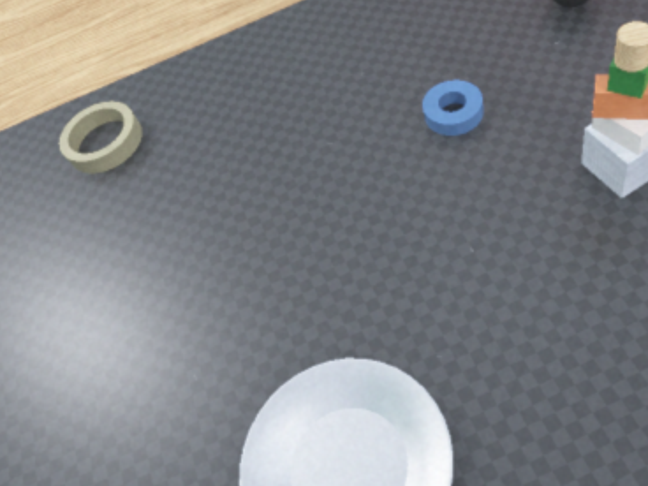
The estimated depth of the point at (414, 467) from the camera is 0.56 meters.
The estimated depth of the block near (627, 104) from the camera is 0.58 meters.
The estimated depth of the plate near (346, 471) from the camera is 0.57 meters.
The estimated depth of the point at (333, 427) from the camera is 0.60 meters.
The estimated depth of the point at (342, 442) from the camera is 0.59 meters.
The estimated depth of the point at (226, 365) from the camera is 0.66 meters.
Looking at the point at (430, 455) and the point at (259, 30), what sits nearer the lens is the point at (430, 455).
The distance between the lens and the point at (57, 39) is 2.50 meters.
